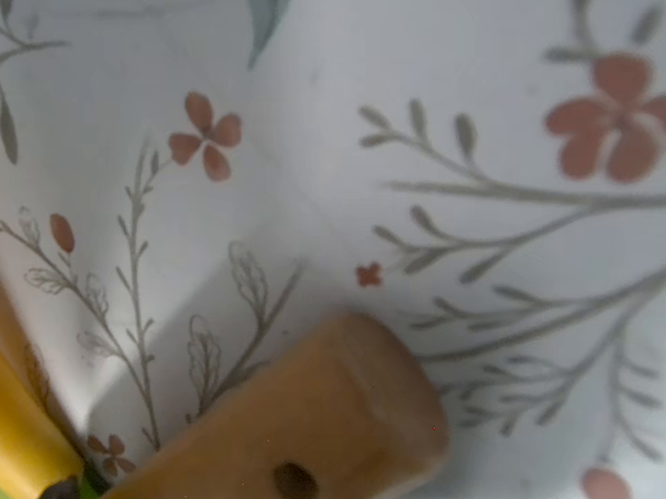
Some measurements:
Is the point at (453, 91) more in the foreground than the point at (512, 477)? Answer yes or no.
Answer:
yes
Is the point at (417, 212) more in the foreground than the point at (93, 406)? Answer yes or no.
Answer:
yes
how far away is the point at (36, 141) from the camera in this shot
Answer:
74 millimeters
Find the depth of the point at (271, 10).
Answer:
61 millimeters
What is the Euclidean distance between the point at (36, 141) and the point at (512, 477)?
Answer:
94 millimeters
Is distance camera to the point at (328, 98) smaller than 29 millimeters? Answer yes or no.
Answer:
no
